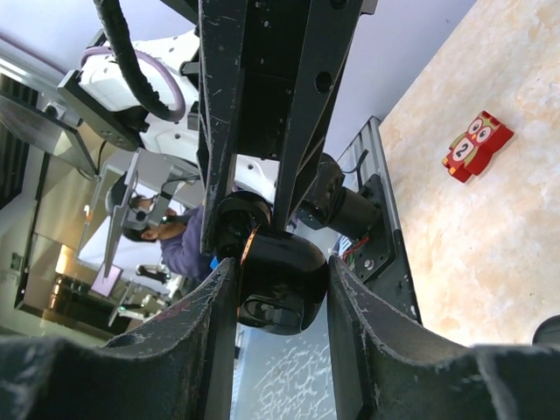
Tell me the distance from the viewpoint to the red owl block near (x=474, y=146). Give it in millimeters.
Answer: About 391 millimeters
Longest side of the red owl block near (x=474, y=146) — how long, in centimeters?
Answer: About 7.0 centimeters
